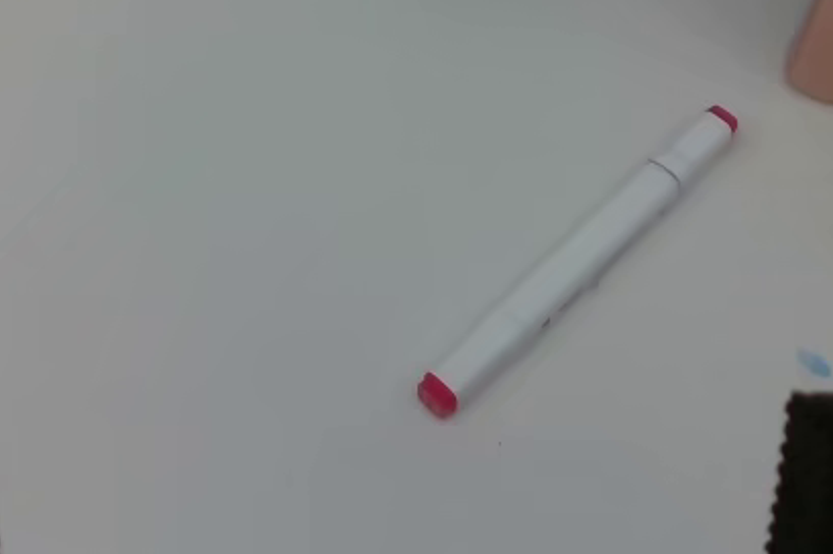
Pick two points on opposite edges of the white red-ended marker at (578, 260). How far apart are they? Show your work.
Real size ~ 1.5 cm
Edges: (562, 243), (595, 278)
Size in the image = sqrt((595 - 562)**2 + (278 - 243)**2) = 48 px
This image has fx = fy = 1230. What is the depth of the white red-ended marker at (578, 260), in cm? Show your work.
Distance = focal length * real size / size in the image = 1230 * 1.5 / 48 = 38.4 cm
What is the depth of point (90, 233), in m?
0.41
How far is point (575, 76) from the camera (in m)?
0.44
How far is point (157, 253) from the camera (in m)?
0.41
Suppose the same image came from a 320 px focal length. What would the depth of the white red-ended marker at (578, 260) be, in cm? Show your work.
Distance = focal length * real size / size in the image = 320 * 1.5 / 48 = 10.0 cm
